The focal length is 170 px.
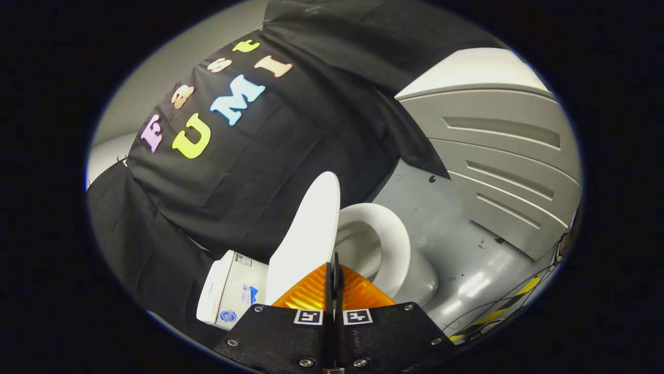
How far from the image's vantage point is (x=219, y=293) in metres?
0.294

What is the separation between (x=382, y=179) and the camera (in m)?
1.252

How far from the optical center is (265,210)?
1.049 meters

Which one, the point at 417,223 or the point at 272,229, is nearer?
the point at 417,223

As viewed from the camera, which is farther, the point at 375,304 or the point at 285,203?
the point at 285,203

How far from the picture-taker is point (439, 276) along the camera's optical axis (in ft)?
1.597

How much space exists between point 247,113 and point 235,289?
1.072 metres

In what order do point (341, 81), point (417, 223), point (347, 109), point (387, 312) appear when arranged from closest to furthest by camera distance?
point (387, 312)
point (417, 223)
point (341, 81)
point (347, 109)

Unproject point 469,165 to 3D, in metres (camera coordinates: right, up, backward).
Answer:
(0.262, 0.064, -0.260)

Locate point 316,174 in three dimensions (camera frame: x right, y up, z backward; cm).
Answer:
(-13.6, 14.2, -108.8)

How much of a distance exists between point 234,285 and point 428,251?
720 mm

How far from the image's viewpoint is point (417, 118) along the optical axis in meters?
0.267

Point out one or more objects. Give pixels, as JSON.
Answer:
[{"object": "toilet lid", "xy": [306, 234]}]

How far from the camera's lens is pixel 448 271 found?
474 millimetres

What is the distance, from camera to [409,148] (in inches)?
39.70

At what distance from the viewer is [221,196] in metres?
0.927

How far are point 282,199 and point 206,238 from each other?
0.669 metres

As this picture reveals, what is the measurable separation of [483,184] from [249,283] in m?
0.673
